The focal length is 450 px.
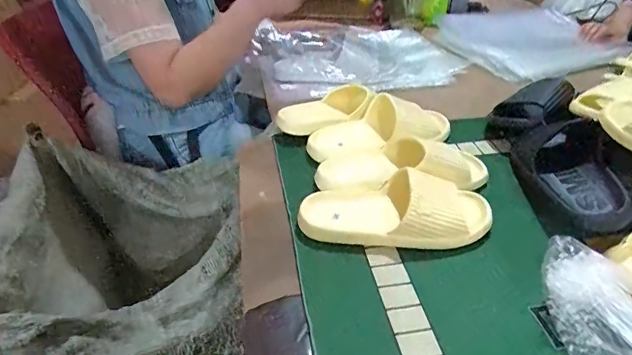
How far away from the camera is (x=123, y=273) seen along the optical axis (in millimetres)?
978

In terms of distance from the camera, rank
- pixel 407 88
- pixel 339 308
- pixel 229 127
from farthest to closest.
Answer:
pixel 229 127, pixel 407 88, pixel 339 308

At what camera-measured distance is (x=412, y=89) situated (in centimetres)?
100.1

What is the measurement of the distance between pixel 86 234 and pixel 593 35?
1.384m

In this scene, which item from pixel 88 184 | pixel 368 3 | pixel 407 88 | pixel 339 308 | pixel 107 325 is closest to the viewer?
pixel 339 308

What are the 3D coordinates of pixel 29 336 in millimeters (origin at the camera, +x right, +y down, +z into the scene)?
(-326, 181, 513)

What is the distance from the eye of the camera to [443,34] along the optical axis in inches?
47.94

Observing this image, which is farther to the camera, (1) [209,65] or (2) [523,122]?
(1) [209,65]

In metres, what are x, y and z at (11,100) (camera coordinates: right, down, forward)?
(-1.058, -0.267, 1.564)

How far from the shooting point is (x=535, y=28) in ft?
4.373

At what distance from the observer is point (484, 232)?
0.560 meters

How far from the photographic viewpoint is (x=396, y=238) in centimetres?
54.8

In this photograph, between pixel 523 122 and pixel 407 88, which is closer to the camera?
pixel 523 122

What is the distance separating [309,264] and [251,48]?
56.8 centimetres

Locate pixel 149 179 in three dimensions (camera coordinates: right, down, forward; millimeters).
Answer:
(-340, 4, 923)

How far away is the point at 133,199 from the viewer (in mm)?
919

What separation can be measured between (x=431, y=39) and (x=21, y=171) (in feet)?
3.307

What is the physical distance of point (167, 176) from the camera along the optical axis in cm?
94.7

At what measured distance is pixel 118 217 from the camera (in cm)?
92.7

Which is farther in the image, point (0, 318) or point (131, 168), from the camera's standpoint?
point (131, 168)

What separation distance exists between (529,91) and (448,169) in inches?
11.05

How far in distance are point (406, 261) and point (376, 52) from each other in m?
0.630

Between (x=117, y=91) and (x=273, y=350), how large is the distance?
2.177 feet
